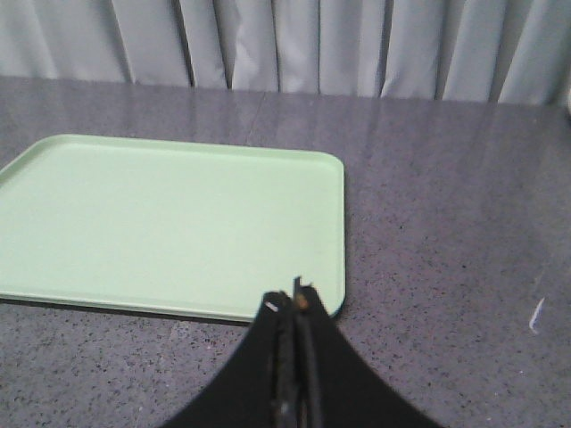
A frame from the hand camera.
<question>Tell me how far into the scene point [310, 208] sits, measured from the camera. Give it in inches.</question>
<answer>17.9 inches</answer>
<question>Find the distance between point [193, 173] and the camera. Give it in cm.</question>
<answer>49.9 centimeters</answer>
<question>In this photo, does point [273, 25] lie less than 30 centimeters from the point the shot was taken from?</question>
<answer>no</answer>
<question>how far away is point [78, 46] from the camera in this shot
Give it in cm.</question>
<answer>75.0 centimeters</answer>
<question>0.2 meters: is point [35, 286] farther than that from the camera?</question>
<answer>yes</answer>
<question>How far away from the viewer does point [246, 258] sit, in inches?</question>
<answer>15.4 inches</answer>
